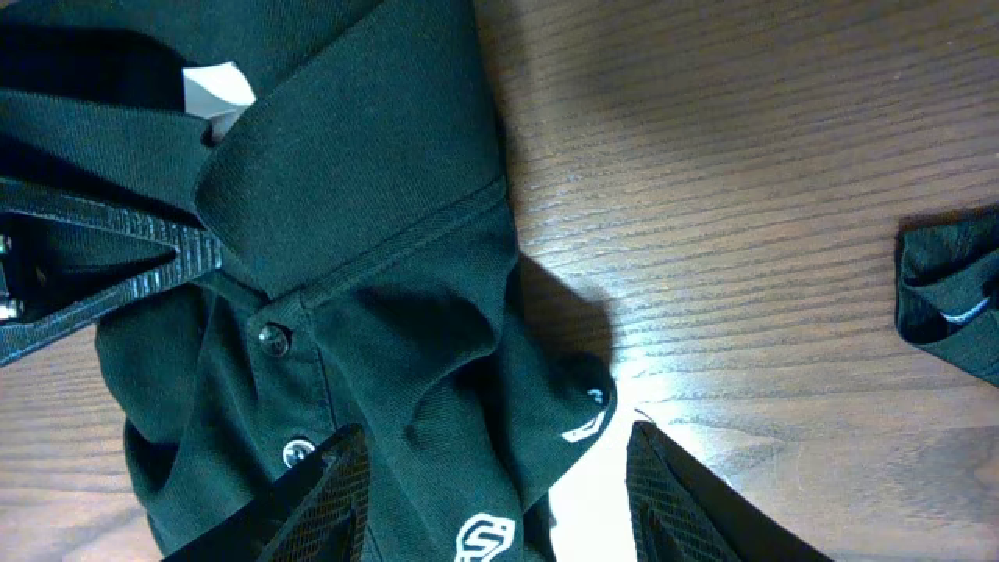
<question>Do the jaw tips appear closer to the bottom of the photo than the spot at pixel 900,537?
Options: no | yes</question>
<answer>no</answer>
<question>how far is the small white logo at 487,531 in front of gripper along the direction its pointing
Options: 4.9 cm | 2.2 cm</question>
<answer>4.9 cm</answer>
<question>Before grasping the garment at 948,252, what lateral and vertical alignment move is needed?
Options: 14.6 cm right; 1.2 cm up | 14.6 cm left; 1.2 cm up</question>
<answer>14.6 cm right; 1.2 cm up</answer>
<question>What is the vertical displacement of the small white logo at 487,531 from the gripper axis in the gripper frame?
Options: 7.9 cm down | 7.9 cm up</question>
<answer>7.9 cm down</answer>
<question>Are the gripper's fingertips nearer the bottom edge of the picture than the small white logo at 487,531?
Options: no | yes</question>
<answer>no</answer>
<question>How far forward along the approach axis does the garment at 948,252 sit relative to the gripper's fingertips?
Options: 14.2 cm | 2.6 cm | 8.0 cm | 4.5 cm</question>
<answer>8.0 cm</answer>
